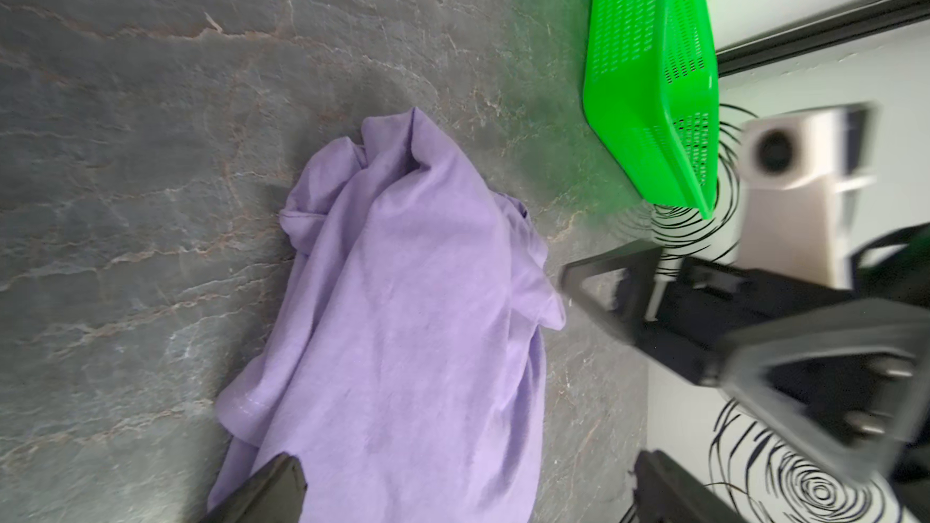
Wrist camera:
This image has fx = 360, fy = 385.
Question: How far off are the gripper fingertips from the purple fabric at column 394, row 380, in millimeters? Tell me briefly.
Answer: Close to 89mm.

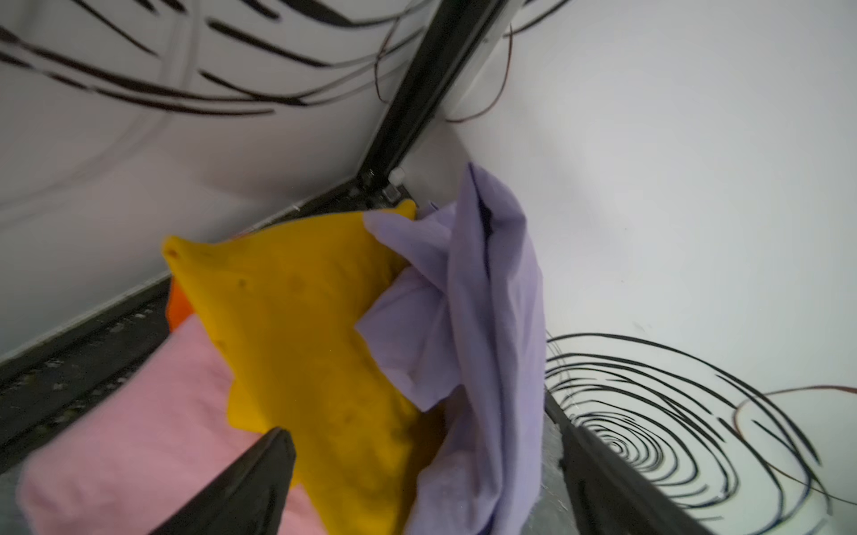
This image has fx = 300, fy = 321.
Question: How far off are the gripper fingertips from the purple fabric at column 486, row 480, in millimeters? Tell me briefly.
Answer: Close to 39mm.

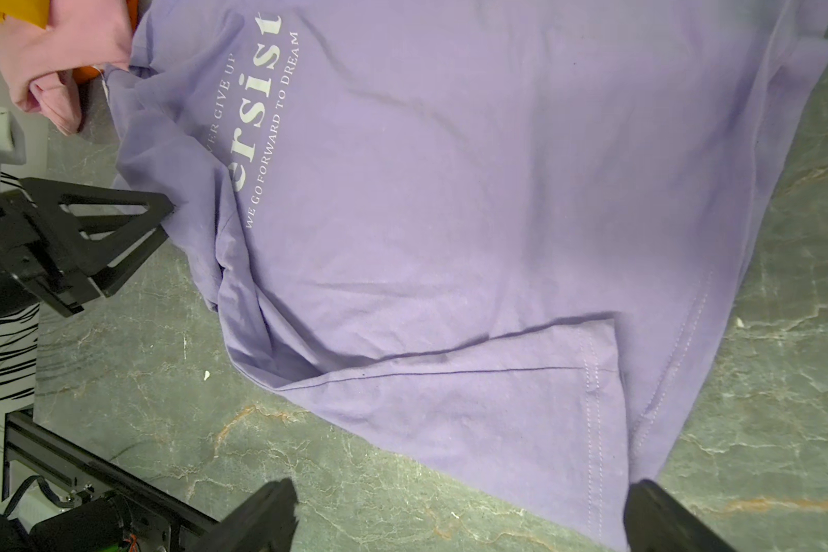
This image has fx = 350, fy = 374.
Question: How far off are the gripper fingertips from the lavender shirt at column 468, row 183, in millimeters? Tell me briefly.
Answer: Close to 205mm.

